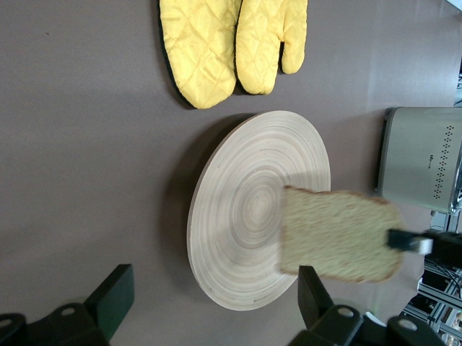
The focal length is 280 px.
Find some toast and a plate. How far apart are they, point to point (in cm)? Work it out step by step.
Toast: pixel (339, 233), depth ~ 36.7 cm
Plate: pixel (231, 217), depth ~ 39.3 cm
Offset across the image ~ 14.4 cm
Depth offset = 39.3 - 36.7 = 2.6 cm
Straight-line distance = sqrt(offset across the image**2 + depth offset**2) = sqrt(14.4**2 + 2.6**2) = 14.6 cm
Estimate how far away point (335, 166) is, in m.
0.60
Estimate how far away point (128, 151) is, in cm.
29.8
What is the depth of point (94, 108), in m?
0.27
